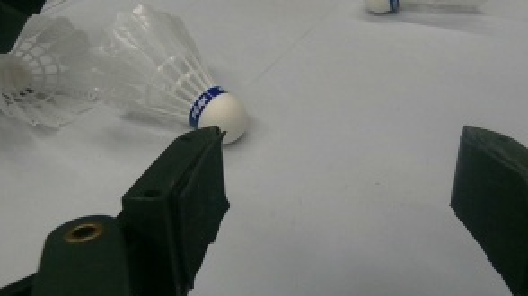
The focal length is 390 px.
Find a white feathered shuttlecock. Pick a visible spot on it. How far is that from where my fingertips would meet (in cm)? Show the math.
Where the fingertips would meet: pixel (339, 166), depth ≈ 11.2 cm
White feathered shuttlecock: pixel (153, 81), depth ≈ 19.2 cm
Forward = object depth - fingertip depth = 19.2 - 11.2 = 8.0 cm
Right of the fingertips ≈ -8.5 cm
Down from the fingertips ≈ -3.7 cm
Total distance = √(forward² + right² + down²) = √(8.0² + (-8.5)² + (-3.7)²) = 12.2 cm
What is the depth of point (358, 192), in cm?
17.2
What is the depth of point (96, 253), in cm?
6.0
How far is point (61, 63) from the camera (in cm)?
23.4
